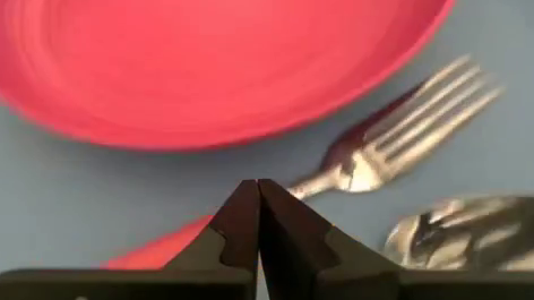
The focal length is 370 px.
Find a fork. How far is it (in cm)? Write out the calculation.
Location: (371, 155)
Edges: (377, 110), (414, 166)
Size in the image = √((414 − 377)² + (166 − 110)²) = 67 px
Actual size ≈ 2.7 cm
Distance = focal length × actual size / size in the image = 370 × 2.7 / 67 = 14.9 cm
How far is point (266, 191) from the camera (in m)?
0.10
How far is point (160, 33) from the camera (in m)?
0.19
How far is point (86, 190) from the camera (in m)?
0.16
